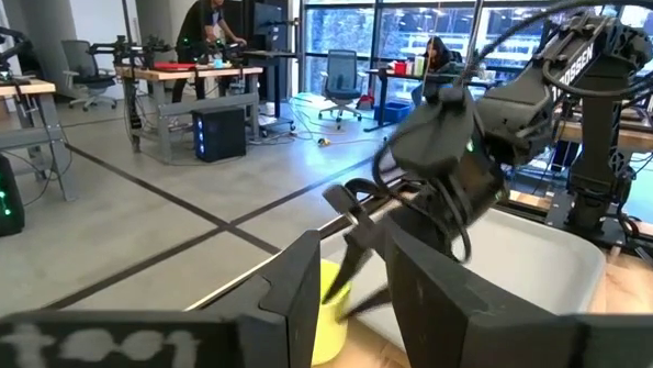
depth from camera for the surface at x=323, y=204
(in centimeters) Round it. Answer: It's about 285cm away.
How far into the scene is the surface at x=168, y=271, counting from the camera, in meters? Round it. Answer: About 1.94m from the camera.
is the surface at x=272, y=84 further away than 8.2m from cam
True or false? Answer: False.
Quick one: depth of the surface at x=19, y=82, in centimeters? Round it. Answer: The camera is 225cm from the surface at x=19, y=82.
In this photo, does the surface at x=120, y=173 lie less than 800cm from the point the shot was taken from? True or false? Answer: True.
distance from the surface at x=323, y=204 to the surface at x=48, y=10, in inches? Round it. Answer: The distance is about 215in.
